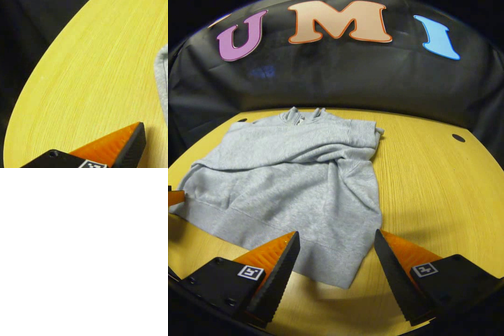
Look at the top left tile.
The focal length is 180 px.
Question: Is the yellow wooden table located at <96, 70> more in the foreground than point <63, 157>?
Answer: no

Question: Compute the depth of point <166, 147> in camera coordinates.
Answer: The depth is 14 centimeters.

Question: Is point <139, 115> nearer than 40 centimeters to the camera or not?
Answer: yes

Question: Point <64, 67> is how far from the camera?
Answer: Roughly 28 centimeters.

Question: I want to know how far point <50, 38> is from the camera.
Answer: I'd say 73 centimeters.

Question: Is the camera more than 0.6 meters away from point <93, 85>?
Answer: no

